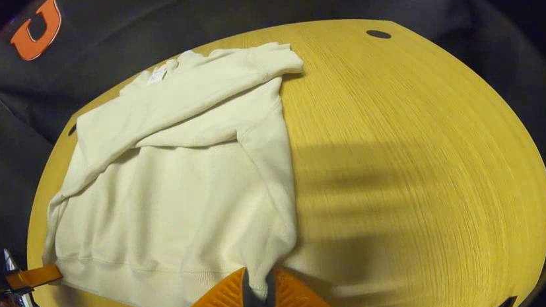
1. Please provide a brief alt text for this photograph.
Cream sweatshirt on a yellow wood-grain table
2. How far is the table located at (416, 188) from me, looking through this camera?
15.6 centimetres
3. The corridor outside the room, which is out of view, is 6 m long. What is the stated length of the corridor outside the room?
6 m
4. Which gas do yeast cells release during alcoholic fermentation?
Yeast cells release carbon dioxide during alcoholic fermentation.
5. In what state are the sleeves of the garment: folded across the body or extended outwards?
The sleeves are folded across the body of the garment.
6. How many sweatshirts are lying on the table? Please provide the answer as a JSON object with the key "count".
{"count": 1}
